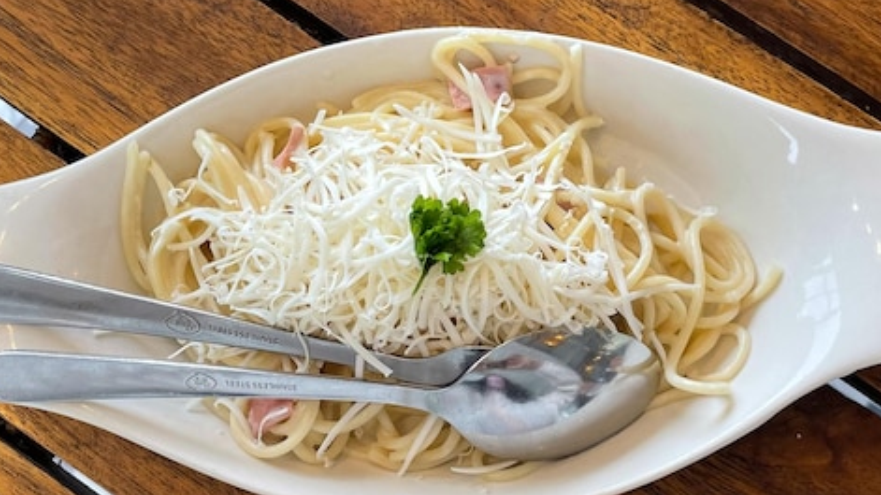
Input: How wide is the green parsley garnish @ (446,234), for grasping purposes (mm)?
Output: Maybe 20 mm.
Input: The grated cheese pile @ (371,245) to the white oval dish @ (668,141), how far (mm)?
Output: Estimated: 97 mm.
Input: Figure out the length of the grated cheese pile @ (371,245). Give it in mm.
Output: My estimate is 125 mm.
